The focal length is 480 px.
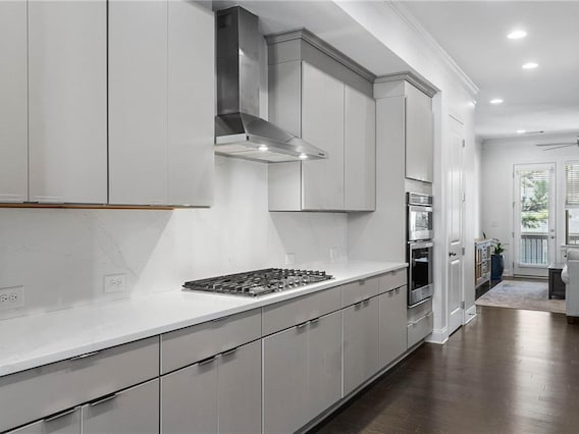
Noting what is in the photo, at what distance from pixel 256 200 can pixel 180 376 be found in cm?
171

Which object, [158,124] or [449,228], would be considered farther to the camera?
[449,228]

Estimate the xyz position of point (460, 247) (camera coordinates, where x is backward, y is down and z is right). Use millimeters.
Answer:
(-5673, 351, 1992)

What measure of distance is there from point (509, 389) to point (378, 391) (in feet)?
3.28

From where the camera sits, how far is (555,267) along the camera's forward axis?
766 centimetres

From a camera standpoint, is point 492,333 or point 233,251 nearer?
point 233,251

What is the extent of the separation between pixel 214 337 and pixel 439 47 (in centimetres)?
379

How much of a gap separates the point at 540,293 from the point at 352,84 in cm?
596

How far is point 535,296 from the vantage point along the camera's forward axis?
7.82 m

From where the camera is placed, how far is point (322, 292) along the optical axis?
2.94m

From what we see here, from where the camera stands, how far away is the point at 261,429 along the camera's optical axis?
7.84ft

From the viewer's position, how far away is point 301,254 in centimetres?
397

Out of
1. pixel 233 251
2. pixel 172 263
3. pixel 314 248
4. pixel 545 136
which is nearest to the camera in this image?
pixel 172 263

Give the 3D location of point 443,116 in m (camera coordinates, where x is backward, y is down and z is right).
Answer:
(-5.09, -1.05, 1.62)

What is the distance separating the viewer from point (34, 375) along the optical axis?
56.0 inches

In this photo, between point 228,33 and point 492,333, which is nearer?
point 228,33

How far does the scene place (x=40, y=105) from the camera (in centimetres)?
171

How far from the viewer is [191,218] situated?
287 cm

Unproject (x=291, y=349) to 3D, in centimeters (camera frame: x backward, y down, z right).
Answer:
(-263, 72, 1)

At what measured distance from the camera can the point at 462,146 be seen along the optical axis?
5.83 m

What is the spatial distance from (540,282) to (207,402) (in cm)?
913

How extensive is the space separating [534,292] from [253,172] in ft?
22.0

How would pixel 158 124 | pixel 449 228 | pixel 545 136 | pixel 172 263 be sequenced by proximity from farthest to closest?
pixel 545 136 → pixel 449 228 → pixel 172 263 → pixel 158 124
